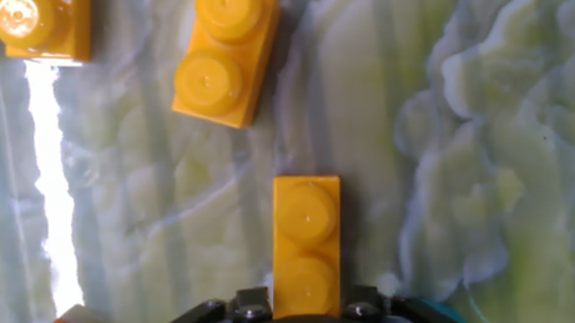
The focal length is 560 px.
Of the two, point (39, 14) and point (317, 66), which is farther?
point (317, 66)

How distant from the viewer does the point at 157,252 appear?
0.284 metres

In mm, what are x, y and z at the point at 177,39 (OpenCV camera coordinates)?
(-54, -60, 277)

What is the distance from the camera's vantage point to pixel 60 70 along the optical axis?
28.0cm

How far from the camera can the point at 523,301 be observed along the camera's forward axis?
0.915 ft

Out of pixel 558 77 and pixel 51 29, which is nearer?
pixel 51 29

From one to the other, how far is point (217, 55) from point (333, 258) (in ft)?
0.330

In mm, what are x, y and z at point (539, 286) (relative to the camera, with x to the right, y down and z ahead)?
(125, 62, 278)

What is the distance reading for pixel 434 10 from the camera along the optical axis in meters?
0.272

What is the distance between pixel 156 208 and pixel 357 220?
9.9 centimetres

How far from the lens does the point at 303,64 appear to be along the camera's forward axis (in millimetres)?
276

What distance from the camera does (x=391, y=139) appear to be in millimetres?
277

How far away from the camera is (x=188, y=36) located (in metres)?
0.277

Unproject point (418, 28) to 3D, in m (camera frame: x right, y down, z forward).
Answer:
(0.065, -0.066, 0.273)

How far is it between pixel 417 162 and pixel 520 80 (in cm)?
6.5

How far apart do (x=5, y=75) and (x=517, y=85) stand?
250 mm

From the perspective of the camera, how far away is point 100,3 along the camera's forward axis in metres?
0.277

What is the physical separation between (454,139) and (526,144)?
3.6 centimetres

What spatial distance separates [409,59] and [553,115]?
7.6 cm

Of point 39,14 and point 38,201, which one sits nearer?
point 39,14

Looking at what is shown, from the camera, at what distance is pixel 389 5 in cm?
27.3
